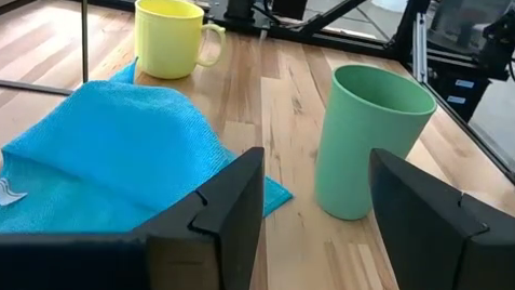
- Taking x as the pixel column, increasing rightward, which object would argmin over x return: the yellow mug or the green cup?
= the yellow mug
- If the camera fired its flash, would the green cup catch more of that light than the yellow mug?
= yes
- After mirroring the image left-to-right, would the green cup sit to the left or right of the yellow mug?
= left
